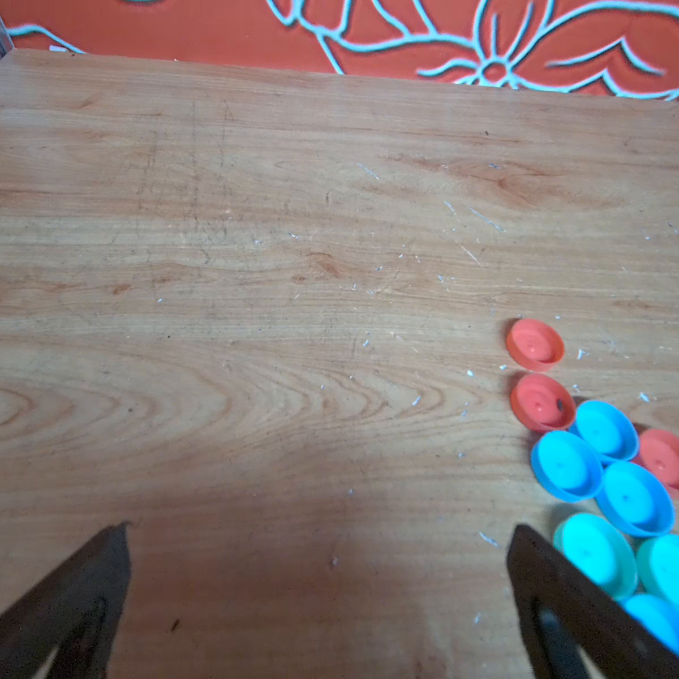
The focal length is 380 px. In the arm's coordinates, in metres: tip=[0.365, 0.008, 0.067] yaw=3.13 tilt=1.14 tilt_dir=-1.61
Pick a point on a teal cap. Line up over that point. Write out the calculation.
Teal cap: at (597, 555)
Going straight down, the gripper lands at: (306, 576)
Offset right in the image ≈ 0.109 m
Offset up in the image ≈ 0.006 m
Image right, in the arm's axes = (cos(yaw), sin(yaw)) = (cos(3.13), sin(3.13)) = (-1.000, 0.012)
Image up, in the arm's axes = (-sin(yaw), cos(yaw)) = (-0.012, -1.000)
Move = offset right × image right + offset up × image up = 0.109 × (-1.000, 0.012) + 0.006 × (-0.012, -1.000) = (-0.109, -0.005) m
Goal = tip + move = (0.365, 0.008) + (-0.109, -0.005) = (0.256, 0.003) m
Distance to move = √((-0.109)² + (-0.005)²) = 0.109 m
Lined up before moving (within 0.02 m)? 0.109 ≥ 0.02, so no
